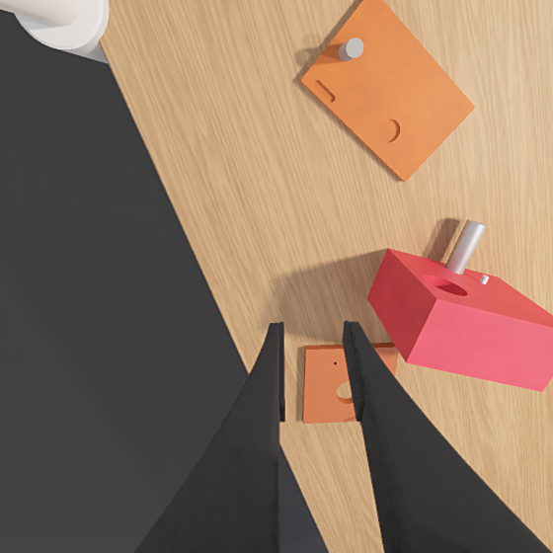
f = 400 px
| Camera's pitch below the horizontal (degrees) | 66 |
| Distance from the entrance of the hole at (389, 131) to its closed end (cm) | 0.4 |
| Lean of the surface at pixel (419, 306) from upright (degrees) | 0 |
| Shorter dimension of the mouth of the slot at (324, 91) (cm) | 0.8 |
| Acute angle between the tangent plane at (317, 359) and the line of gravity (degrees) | 90 |
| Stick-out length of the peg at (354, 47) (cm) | 3.8 |
